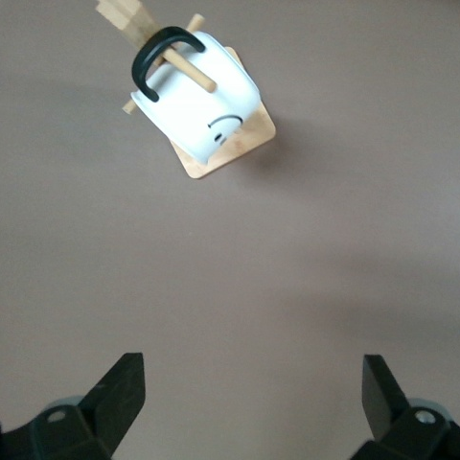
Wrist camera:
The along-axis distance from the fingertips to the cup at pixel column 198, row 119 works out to 6.5in.
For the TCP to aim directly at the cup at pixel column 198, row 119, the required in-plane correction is 2.2in to the left and 5.8in up.
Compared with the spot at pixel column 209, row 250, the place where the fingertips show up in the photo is lower.
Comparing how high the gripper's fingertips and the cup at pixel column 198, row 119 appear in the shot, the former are lower.
